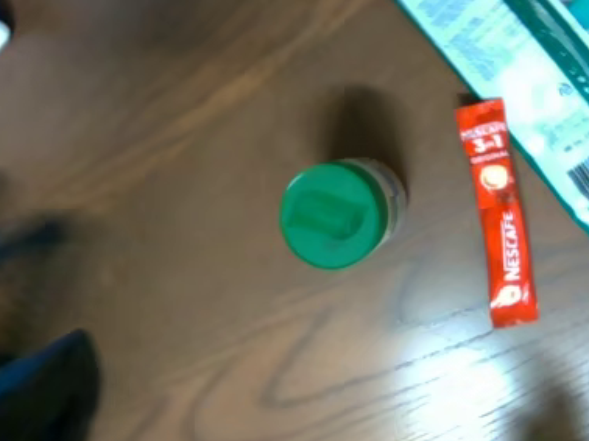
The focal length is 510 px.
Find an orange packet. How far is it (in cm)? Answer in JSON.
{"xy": [485, 134], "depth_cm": 33.7}
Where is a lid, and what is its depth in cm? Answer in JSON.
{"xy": [335, 211], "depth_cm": 30.7}
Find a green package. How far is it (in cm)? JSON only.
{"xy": [557, 0], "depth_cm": 30.3}
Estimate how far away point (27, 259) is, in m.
0.52
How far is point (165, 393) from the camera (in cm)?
47.2
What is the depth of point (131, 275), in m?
0.47
